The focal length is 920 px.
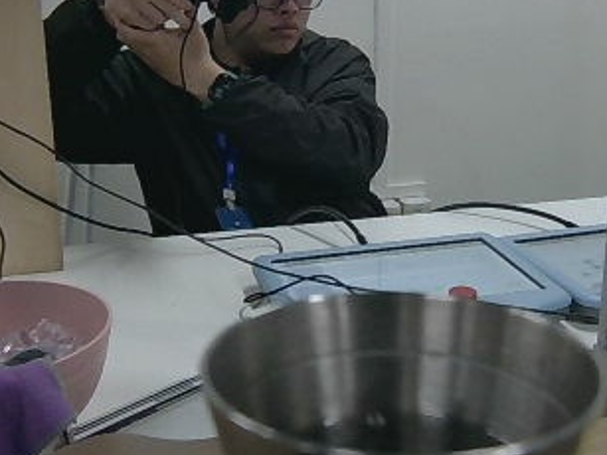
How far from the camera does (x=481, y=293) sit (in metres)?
0.953

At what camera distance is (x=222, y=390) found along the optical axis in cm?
11.5

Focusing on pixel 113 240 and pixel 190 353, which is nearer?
pixel 190 353

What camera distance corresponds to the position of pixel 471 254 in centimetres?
106.2

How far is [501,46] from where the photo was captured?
270.1cm

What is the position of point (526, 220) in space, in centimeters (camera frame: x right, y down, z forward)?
(30.8, -1.0, 126.6)

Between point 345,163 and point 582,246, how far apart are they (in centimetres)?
38.9

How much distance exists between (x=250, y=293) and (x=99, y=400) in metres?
0.276

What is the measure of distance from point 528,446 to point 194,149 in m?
1.329

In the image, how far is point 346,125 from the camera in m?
1.368

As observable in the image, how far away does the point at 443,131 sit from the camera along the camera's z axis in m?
2.724

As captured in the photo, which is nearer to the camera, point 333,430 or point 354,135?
point 333,430

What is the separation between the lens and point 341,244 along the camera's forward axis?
3.910 feet

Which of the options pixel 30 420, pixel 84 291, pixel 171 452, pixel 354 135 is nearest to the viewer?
pixel 171 452

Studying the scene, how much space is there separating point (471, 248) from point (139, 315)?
1.283 ft

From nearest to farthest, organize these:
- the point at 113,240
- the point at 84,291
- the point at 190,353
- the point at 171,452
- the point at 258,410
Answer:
the point at 258,410
the point at 171,452
the point at 84,291
the point at 190,353
the point at 113,240

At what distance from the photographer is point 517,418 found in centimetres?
12.1

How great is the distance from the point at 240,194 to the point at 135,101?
0.216 m

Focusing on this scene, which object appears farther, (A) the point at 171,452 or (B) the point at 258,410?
(A) the point at 171,452

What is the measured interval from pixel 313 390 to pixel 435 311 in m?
0.021

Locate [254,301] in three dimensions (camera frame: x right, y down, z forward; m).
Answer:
(-0.054, 0.081, 1.007)

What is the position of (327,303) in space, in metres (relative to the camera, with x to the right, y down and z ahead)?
(0.003, 0.011, 0.130)

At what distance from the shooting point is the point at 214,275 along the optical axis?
1.092m
